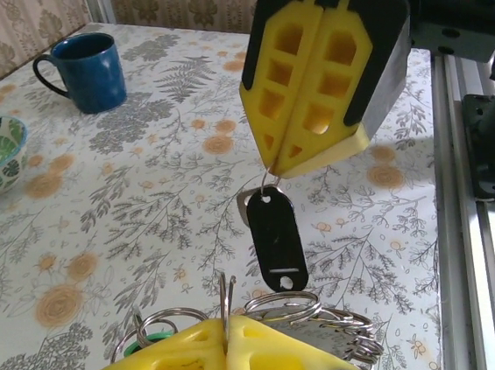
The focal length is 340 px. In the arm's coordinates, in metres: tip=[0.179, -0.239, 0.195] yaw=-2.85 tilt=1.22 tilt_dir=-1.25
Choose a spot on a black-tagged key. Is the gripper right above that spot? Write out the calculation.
Black-tagged key: pixel (274, 236)
Where the gripper would land: below the picture
Error right in the picture: about 0.019 m
Error up in the picture: about 0.054 m
Picture right, in the arm's axes = (cos(yaw), sin(yaw)) = (cos(-2.85), sin(-2.85)) = (-0.958, -0.287)
Picture up, in the arm's axes = (-sin(yaw), cos(yaw)) = (0.287, -0.958)
Move = error right * picture right + error up * picture up = 0.019 * (-0.958, -0.287) + 0.054 * (0.287, -0.958) = (-0.003, -0.057) m
New position = tip + move = (0.179, -0.239) + (-0.003, -0.057) = (0.176, -0.296) m
Distance to move = sqrt((-0.003)^2 + (-0.057)^2) = 0.057 m
Lined up (within 0.02 m)? 0.057 >= 0.02, so no
